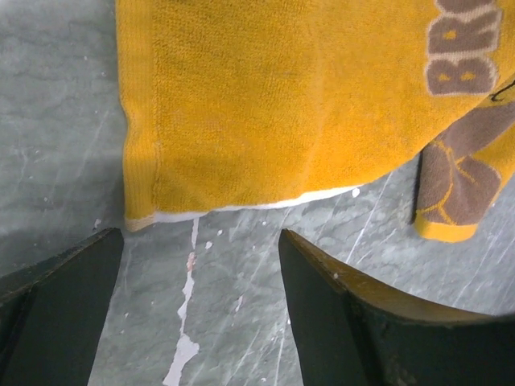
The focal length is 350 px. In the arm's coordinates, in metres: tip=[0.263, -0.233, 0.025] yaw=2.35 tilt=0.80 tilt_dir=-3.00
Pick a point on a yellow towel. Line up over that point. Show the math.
Yellow towel: at (289, 96)
Going straight down, the gripper lands at: (176, 221)
Error right in the picture ~ 0.051 m
Error up in the picture ~ 0.058 m
Picture right, in the arm's axes = (cos(yaw), sin(yaw)) = (cos(2.35), sin(2.35)) = (-0.703, 0.711)
Picture up, in the arm's axes = (-sin(yaw), cos(yaw)) = (-0.711, -0.703)
Move = error right * picture right + error up * picture up = 0.051 * (-0.703, 0.711) + 0.058 * (-0.711, -0.703) = (-0.077, -0.005) m
Goal = tip + move = (0.263, -0.233) + (-0.077, -0.005) = (0.186, -0.238) m
Distance to move = sqrt((-0.077)**2 + (-0.005)**2) = 0.077 m
Lined up before moving (within 0.02 m)? 0.077 >= 0.02, so no
